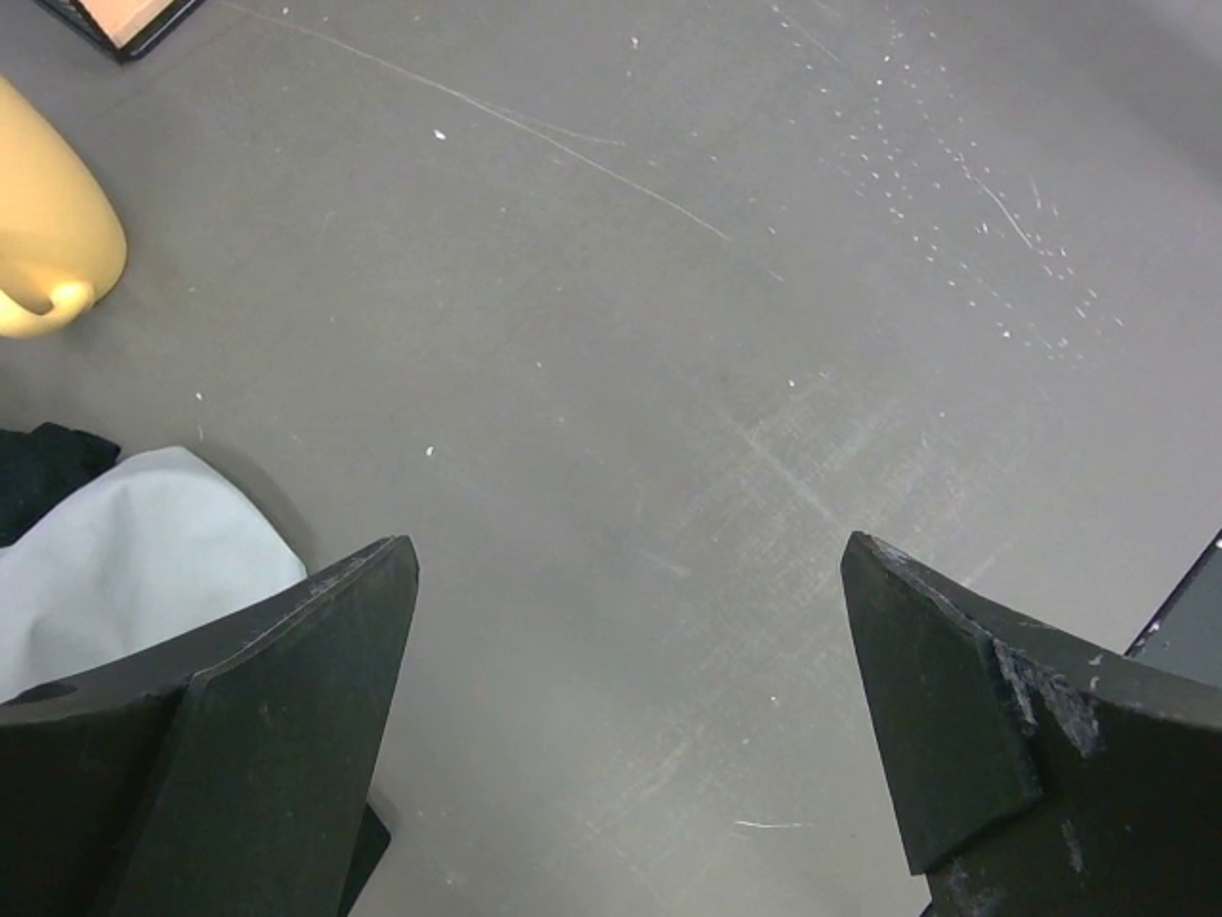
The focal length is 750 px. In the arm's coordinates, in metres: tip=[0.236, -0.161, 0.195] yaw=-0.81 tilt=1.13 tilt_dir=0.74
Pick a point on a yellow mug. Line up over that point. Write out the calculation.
Yellow mug: pixel (62, 234)
Going straight down, the gripper lands at: (611, 612)
Offset right in the picture ≈ -0.219 m
Offset up in the picture ≈ 0.142 m
Picture right, in the arm's axes = (cos(yaw), sin(yaw)) = (cos(-0.81), sin(-0.81)) = (0.689, -0.724)
Picture up, in the arm's axes = (-sin(yaw), cos(yaw)) = (0.724, 0.689)
Move = offset right × picture right + offset up × picture up = -0.219 × (0.689, -0.724) + 0.142 × (0.724, 0.689) = (-0.048, 0.256) m
Target = tip + move = (0.236, -0.161) + (-0.048, 0.256) = (0.188, 0.095) m
Length of the move = √((-0.048)² + 0.256²) = 0.260 m
Lined up before the move (within 0.02 m)? 0.260 ≥ 0.02, so no
